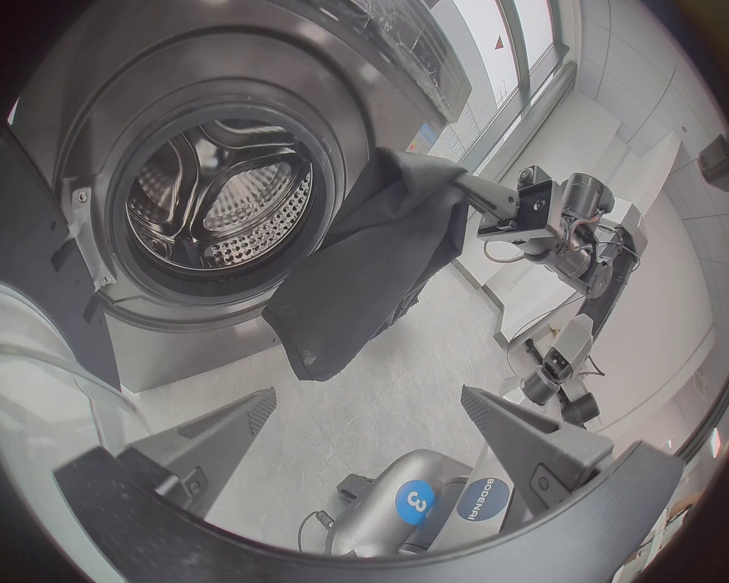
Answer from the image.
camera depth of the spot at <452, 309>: 154 cm.
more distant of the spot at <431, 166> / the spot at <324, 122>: The spot at <324, 122>.
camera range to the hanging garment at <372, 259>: 17 cm.
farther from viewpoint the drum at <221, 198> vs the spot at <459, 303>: The spot at <459, 303>.
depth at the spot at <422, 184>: 14 cm.
